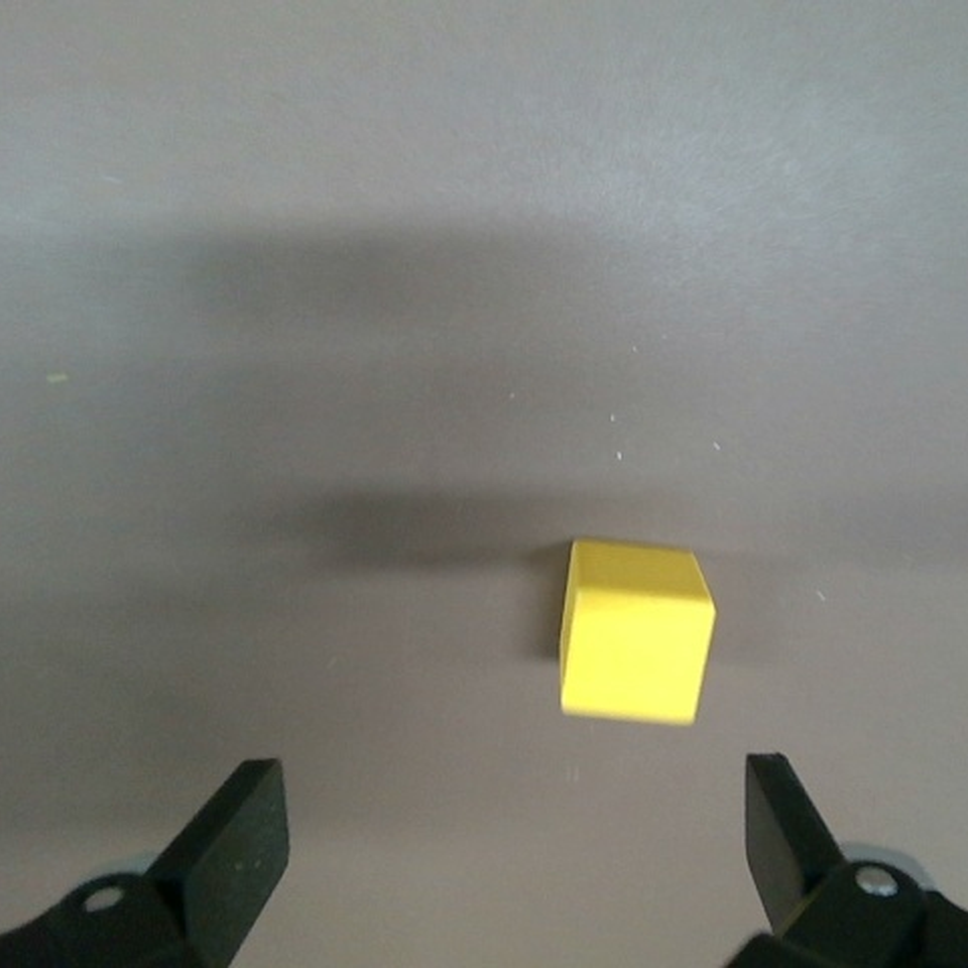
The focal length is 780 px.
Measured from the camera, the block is 26.7 cm away.
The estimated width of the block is 5.0 cm.
